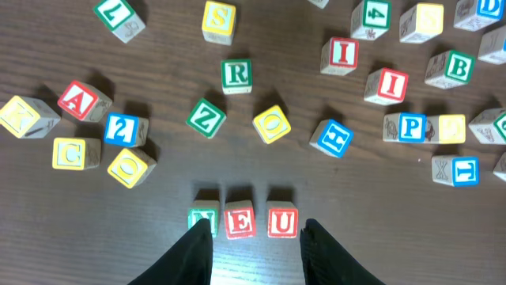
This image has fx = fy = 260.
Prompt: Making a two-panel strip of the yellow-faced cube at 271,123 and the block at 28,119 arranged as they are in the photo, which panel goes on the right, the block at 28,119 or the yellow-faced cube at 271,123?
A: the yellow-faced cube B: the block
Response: A

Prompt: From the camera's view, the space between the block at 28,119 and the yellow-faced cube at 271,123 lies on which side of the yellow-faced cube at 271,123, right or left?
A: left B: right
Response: A

